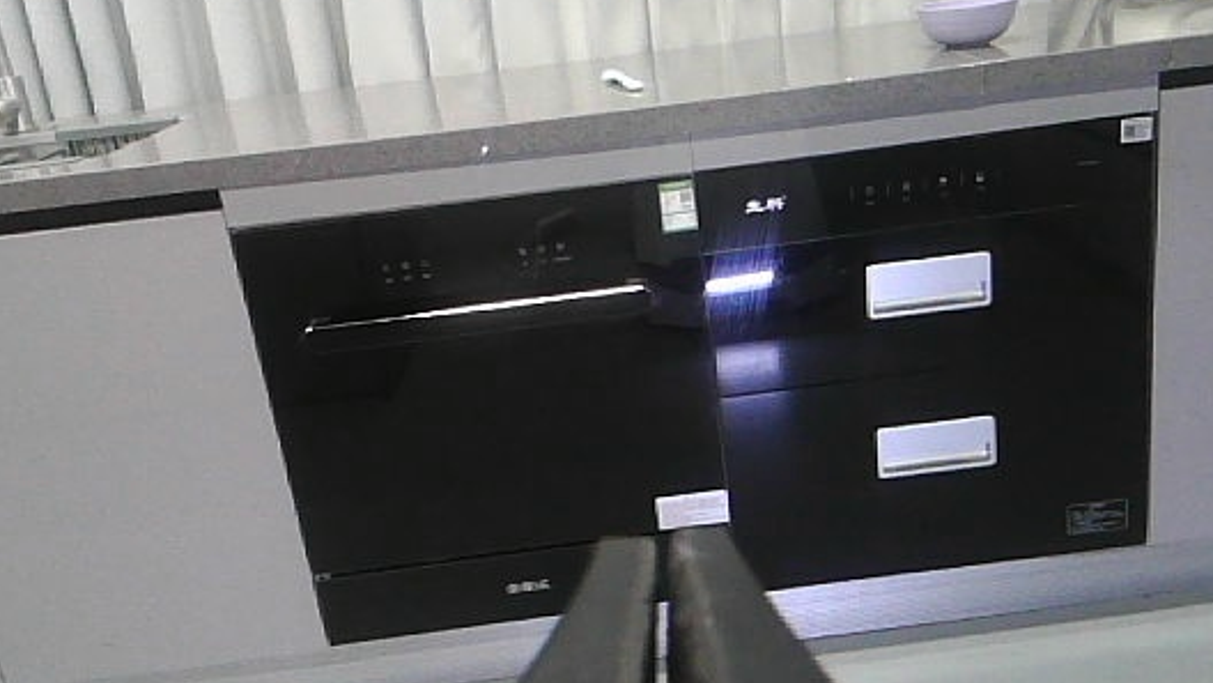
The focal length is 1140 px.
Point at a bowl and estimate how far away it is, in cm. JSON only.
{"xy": [968, 24], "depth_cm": 149.2}
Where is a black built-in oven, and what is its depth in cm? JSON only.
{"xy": [485, 417], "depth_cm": 152.1}
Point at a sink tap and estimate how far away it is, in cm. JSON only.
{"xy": [8, 104], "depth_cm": 181.8}
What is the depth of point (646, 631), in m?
0.097
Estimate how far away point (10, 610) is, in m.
1.573
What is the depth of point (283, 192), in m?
1.412
